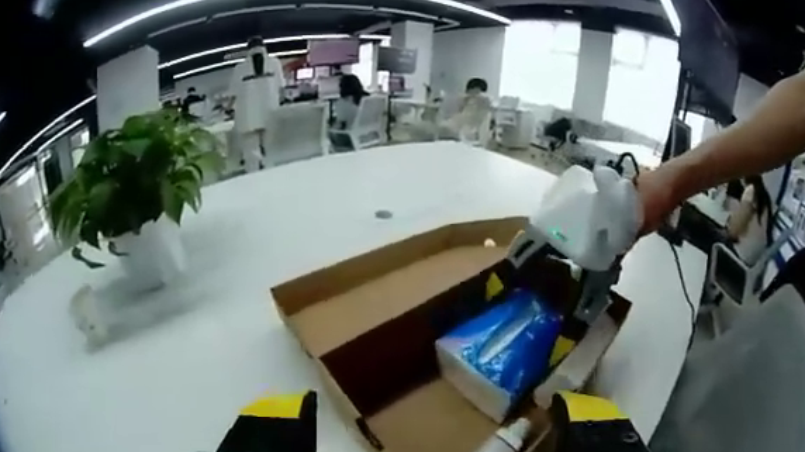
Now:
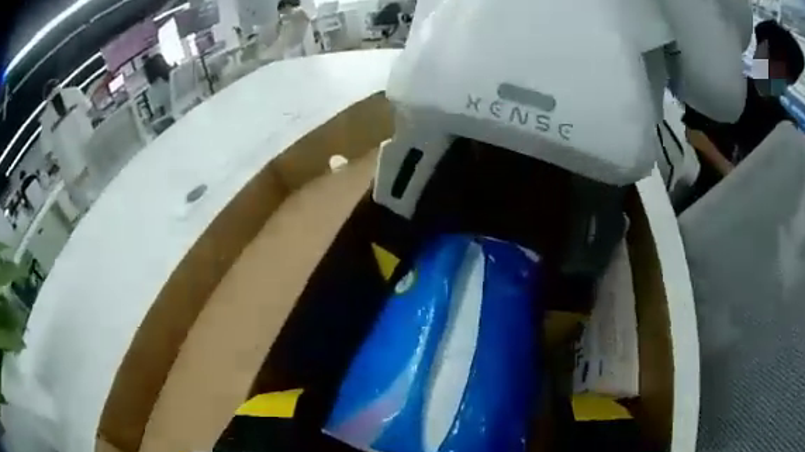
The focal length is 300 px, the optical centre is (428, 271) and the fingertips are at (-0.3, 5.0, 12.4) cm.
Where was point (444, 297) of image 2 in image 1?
[512, 315]
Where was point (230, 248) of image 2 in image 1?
[410, 256]
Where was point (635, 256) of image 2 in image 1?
[616, 327]
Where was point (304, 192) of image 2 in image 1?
[462, 250]
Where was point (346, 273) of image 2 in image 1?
[468, 292]
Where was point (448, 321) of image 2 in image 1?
[511, 328]
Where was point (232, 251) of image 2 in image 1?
[412, 258]
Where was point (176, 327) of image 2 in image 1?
[362, 275]
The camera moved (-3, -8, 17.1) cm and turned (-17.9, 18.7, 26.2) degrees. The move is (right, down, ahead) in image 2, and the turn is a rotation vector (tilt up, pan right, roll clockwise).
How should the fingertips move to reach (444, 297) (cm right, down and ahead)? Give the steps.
In image 1: (512, 315)
Lens distortion: small
Without the rotation = (512, 315) rotated by (17.9, -18.7, -26.2) degrees = (404, 204)
Shift in y = 204 - 297 = -93 px
Pixels from centre = 204 - 271 = -67 px
Depth = (focal length * move down - pixels from centre * move ahead) / shift = (300 * (-8) - (-67) * 17.1) / (-93) = (-2400 - (-1145.7)) / (-93) = -1254.3 / (-93) = 13.5 cm
Right of the camera = (x - centre x) * depth / focal length = (444 - 428) * 13.5 / 300 = 0.7 cm
Down from the camera = (y - centre y) * depth / focal length = (297 - 271) * 13.5 / 300 = 1.2 cm
From the fingertips = (right, down, depth) - fingertips = (0.7, 1.2, 13.5) - (-0.3, 5.0, 12.4) = (1.0, -3.8, 1.1) cm
Between the fingers? no
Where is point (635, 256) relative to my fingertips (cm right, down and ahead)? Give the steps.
In image 1: (616, 327)
Lens distortion: large, but it has little effect on this depth
Without the rotation = (616, 327) rotated by (17.9, -18.7, -26.2) degrees = (489, 175)
Shift in x = 489 - 635 = -146 px
Pixels from centre = 489 - 428 = 61 px
Depth = (focal length * move right - pixels from centre * move ahead) / shift = (300 * (-3) - 61 * 17.1) / (-146) = (-900 - 1043.1) / (-146) = -1943.1 / (-146) = 13.3 cm
Right of the camera: about 11.2 cm
Down from the camera: about -0.8 cm
From the fingertips = (right, down, depth) - fingertips = (11.2, -0.8, 13.3) - (-0.3, 5.0, 12.4) = (11.5, -5.8, 0.9) cm
Between the fingers? no
